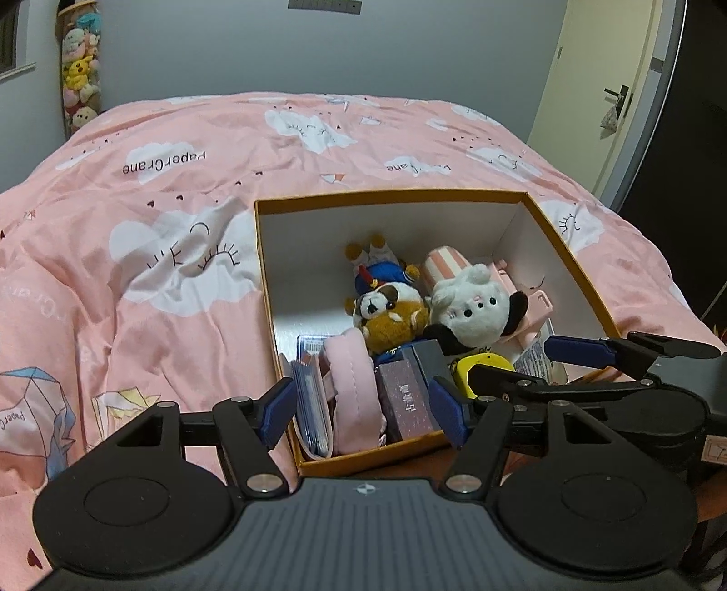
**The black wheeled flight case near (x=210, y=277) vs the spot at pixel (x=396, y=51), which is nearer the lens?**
not in view

**Locate a white plush with one point.**
(x=473, y=314)

